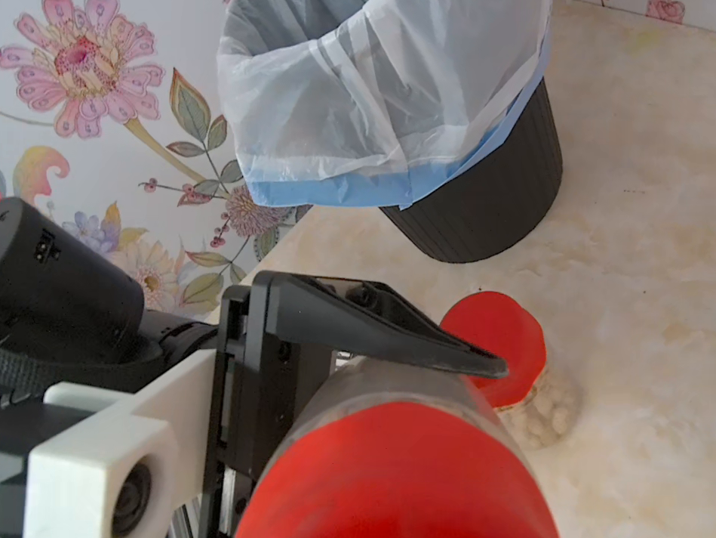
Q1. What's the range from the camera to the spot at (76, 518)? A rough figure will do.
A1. 107 mm

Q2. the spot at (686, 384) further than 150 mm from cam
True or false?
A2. true

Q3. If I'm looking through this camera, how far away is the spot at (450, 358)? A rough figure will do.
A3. 168 mm

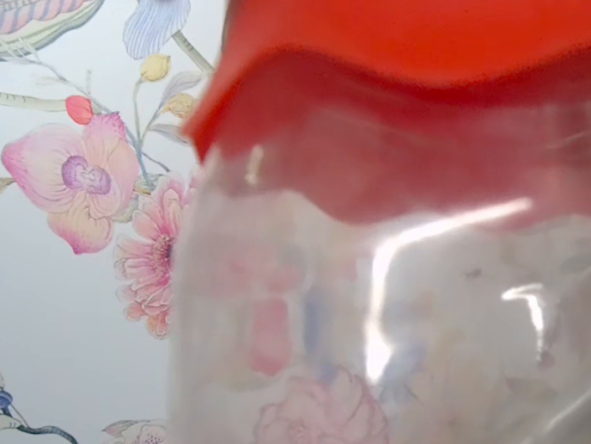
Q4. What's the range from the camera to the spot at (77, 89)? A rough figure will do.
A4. 508 mm

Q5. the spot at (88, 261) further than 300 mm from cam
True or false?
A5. true

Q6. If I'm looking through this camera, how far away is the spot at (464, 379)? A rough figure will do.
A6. 102 mm

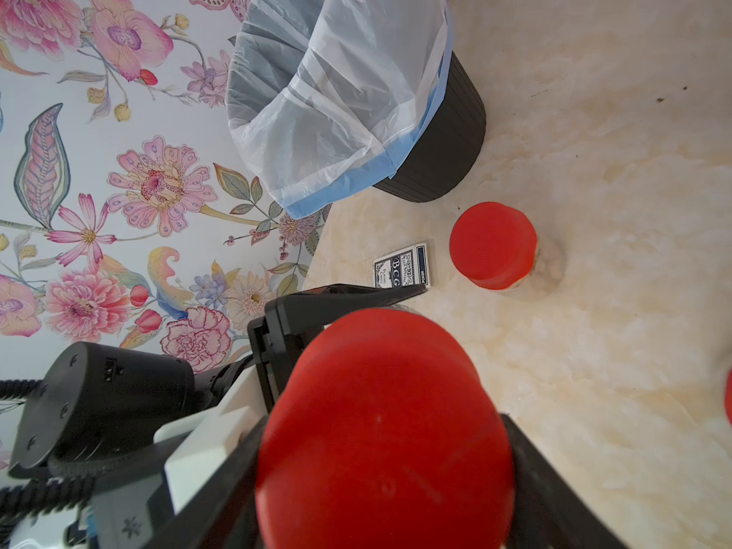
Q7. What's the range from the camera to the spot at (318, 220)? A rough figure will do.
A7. 742 mm

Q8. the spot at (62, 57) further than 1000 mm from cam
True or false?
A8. false

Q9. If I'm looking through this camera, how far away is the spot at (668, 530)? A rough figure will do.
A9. 240 mm

